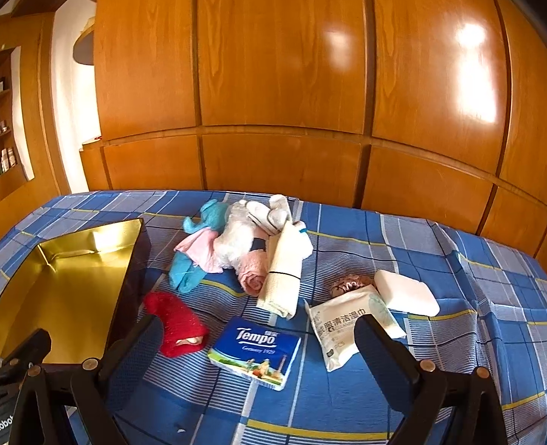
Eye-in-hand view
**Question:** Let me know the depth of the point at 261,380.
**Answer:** 16.2cm

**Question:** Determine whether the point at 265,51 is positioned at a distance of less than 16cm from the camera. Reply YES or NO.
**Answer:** NO

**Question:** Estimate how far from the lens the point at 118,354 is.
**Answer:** 6.0cm

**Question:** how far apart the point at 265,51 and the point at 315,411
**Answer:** 58.2cm

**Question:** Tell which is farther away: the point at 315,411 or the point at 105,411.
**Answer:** the point at 315,411

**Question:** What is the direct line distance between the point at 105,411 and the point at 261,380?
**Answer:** 15.6cm

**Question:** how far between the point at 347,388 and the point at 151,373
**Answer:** 19.5cm

